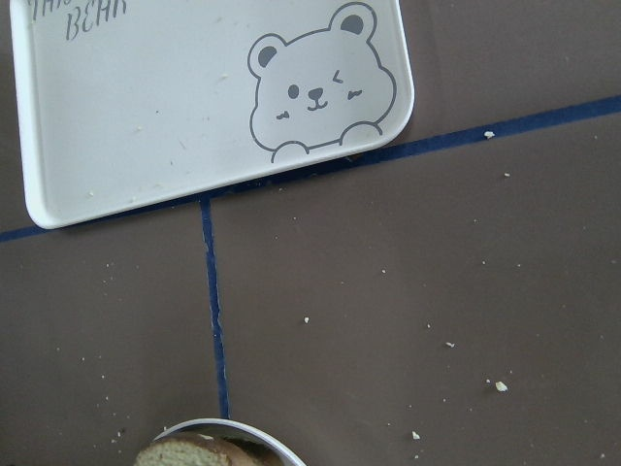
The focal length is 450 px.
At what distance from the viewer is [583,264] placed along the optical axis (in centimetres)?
27.0

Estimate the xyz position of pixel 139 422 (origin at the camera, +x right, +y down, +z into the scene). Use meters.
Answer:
(-0.152, 0.169, 0.396)

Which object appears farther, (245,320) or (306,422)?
(245,320)

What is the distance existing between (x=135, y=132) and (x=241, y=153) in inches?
4.50

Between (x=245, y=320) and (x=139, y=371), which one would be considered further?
(x=139, y=371)

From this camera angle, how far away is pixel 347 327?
325 mm

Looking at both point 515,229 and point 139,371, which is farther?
point 139,371

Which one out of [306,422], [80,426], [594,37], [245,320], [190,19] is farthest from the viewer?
[80,426]

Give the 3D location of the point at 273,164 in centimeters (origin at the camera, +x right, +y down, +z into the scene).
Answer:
(-3.0, -5.2, 34.8)

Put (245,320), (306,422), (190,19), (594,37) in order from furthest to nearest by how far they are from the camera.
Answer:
(190,19)
(245,320)
(306,422)
(594,37)

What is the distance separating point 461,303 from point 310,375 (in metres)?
0.123

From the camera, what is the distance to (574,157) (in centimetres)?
27.2

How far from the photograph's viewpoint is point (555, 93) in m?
0.277

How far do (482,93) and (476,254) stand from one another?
10.5 cm

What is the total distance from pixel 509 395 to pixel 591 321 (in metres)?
0.067

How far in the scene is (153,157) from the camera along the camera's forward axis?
1.293 ft

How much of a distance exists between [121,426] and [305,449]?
181mm

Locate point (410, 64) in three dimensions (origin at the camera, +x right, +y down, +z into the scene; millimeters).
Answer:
(69, -116, 311)

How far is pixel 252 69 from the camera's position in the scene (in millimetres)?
358

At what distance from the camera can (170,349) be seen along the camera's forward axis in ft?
1.263

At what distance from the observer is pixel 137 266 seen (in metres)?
0.401

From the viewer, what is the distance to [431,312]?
303 mm

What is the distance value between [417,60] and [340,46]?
0.194 ft
